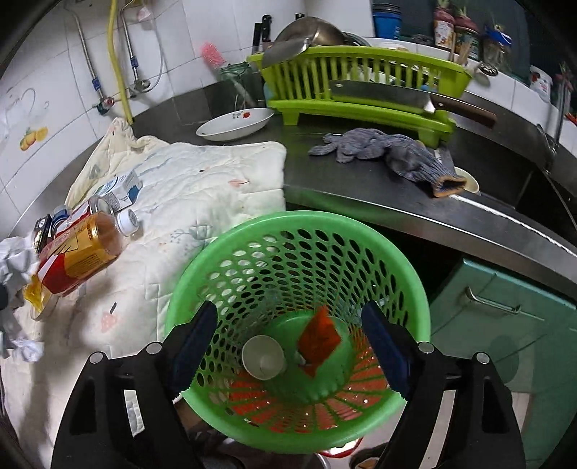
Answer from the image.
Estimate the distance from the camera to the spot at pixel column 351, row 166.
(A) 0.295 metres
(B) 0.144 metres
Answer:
A
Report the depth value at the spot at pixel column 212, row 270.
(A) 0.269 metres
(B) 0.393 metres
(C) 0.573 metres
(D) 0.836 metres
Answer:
A
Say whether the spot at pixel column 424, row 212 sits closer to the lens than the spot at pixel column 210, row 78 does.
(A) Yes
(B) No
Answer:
A
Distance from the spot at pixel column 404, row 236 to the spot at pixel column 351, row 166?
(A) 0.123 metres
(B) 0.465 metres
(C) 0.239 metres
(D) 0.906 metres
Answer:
A
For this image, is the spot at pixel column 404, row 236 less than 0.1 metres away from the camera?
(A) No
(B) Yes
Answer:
A
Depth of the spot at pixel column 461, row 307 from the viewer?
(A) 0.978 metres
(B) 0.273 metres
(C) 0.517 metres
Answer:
B
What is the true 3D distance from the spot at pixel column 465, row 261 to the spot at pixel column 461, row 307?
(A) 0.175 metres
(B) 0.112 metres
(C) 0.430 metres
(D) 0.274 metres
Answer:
B
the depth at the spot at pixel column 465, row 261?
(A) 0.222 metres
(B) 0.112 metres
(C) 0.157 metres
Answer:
A
